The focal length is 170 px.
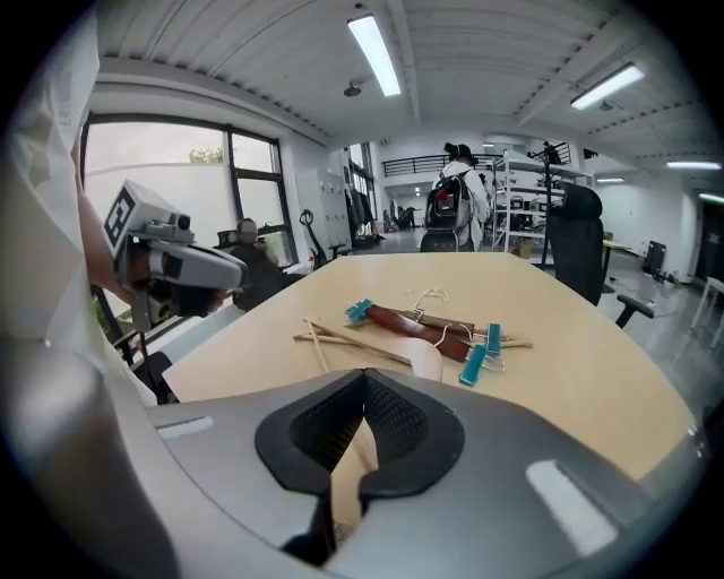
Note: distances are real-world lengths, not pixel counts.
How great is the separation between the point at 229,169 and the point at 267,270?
1.543m

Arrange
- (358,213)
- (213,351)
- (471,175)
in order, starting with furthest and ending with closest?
(358,213), (471,175), (213,351)

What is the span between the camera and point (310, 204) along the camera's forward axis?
7.945 ft

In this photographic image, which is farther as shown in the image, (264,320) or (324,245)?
(324,245)

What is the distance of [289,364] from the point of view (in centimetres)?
27.2

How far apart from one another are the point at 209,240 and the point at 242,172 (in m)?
1.027

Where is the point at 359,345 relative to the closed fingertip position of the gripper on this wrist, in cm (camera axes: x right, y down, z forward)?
(-0.2, 5.9, 19.5)

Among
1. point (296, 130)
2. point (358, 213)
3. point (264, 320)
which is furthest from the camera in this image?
point (358, 213)

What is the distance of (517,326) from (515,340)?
61mm

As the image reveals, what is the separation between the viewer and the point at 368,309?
35.4 cm

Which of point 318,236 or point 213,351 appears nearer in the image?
point 213,351

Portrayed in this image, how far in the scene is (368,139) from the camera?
283.7cm

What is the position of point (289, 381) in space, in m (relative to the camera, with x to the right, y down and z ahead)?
(-0.118, 0.154, 0.236)

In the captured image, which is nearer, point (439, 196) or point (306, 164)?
point (439, 196)

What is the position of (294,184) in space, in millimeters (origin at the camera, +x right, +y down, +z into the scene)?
(-1095, -1572, 2382)

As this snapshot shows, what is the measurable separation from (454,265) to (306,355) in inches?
25.91

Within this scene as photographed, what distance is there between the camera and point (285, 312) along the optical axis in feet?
1.491

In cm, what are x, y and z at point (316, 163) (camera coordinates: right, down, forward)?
(-90.9, -230.0, 280.4)

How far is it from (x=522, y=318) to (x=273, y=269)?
1.812m

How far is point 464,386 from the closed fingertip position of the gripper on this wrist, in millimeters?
189

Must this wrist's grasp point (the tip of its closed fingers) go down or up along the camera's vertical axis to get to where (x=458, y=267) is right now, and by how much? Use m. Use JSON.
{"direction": "up", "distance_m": 0.121}

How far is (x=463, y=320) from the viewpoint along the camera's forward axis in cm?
32.9

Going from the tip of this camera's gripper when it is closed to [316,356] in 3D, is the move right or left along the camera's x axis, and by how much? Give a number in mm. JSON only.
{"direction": "left", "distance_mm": 78}

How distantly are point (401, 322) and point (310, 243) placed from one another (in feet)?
8.687

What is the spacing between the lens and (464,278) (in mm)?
533

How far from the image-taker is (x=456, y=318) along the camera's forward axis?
0.340 metres

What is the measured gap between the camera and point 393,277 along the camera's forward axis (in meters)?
0.619
